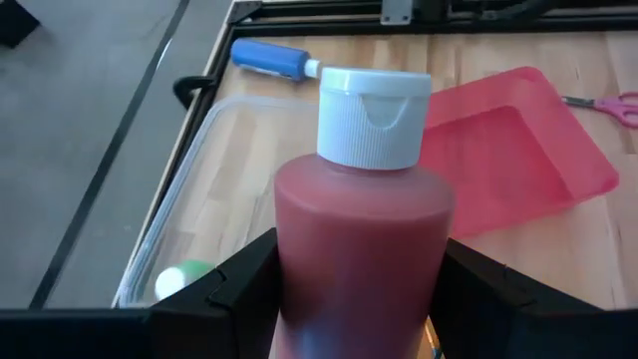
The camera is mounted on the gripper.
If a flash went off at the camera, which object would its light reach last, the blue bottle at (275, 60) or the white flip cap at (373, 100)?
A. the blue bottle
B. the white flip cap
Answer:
A. the blue bottle
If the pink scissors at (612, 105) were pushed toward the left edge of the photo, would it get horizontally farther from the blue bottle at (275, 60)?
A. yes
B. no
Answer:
B. no
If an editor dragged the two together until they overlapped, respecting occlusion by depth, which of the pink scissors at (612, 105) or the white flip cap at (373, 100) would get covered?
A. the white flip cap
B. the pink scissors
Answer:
B. the pink scissors
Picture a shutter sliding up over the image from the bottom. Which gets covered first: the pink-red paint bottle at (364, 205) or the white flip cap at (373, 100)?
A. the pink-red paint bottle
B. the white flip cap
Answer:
A. the pink-red paint bottle
